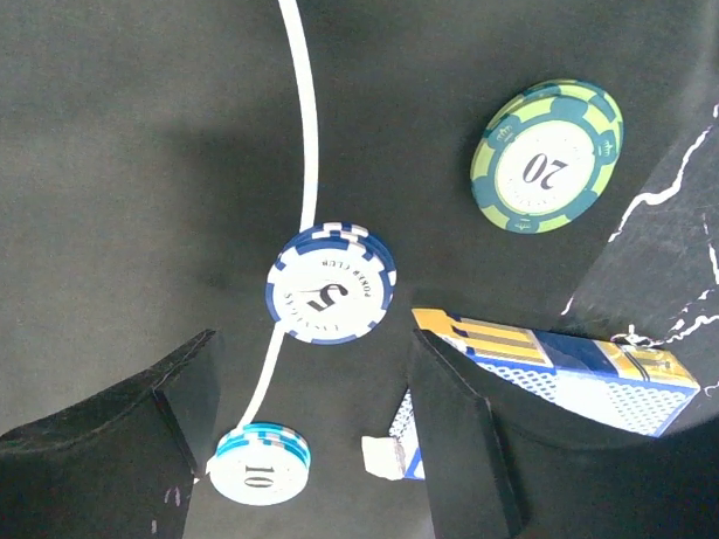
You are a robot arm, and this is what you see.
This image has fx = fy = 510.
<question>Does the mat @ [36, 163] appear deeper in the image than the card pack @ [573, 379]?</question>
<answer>no</answer>
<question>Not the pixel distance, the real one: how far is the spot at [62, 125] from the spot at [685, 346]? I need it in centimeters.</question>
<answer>It comes to 22.8 centimeters.</answer>
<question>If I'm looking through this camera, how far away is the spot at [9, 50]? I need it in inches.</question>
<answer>It's roughly 4.8 inches from the lens.</answer>
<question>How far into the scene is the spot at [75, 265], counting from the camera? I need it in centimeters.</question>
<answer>15.7 centimeters or so.</answer>
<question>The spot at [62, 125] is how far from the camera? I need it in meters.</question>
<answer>Around 0.134 meters.</answer>
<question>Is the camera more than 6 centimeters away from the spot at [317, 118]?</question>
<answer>yes</answer>
